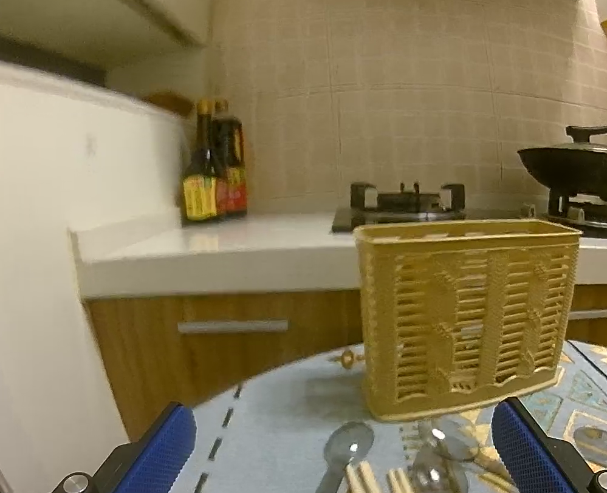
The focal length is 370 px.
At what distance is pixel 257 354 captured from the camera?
454 mm

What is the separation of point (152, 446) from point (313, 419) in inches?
9.05

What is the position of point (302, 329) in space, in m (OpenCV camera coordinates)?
(-0.002, 0.100, 0.441)

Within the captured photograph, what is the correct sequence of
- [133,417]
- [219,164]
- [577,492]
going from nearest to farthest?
1. [577,492]
2. [133,417]
3. [219,164]

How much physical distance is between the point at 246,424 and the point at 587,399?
0.305 m

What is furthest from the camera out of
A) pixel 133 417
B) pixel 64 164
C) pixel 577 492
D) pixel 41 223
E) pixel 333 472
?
pixel 133 417

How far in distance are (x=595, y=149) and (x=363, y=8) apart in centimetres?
71.4

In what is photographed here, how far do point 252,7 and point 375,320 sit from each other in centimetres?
102.9

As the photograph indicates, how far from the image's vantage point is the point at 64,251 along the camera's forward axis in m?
0.429

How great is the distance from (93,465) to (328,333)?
39.0 cm

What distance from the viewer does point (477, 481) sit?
0.187m

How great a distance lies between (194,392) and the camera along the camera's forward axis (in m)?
0.478

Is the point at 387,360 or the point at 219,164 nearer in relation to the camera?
the point at 387,360

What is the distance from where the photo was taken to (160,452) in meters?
0.081

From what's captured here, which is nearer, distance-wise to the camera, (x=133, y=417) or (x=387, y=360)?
(x=387, y=360)

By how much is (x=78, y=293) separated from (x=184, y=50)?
795 millimetres

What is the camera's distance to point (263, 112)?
3.199 feet

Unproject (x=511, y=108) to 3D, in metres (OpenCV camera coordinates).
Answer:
(0.573, -0.417, 0.901)

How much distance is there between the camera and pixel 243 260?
1.386ft

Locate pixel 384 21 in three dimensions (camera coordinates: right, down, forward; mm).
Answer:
(205, -645, 901)

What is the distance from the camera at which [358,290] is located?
424 mm

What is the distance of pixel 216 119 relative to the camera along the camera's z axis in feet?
2.765

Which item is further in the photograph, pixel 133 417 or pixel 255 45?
pixel 255 45
